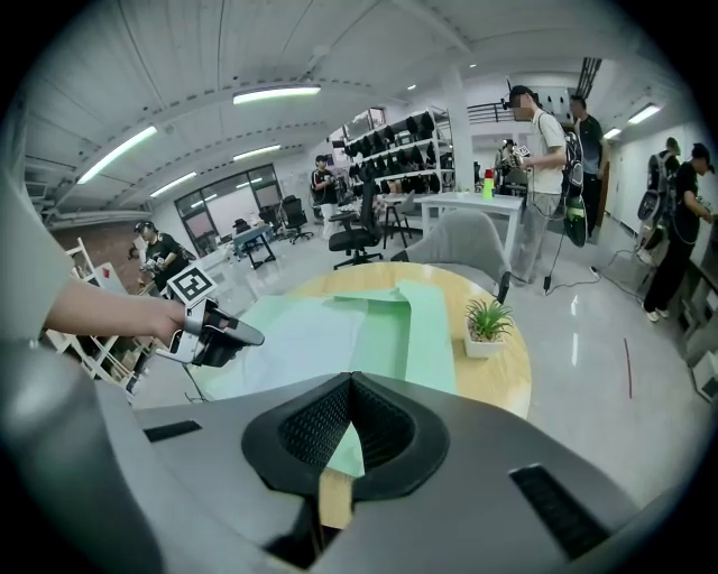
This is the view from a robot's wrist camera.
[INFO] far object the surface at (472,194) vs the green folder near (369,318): surface at (472,194)
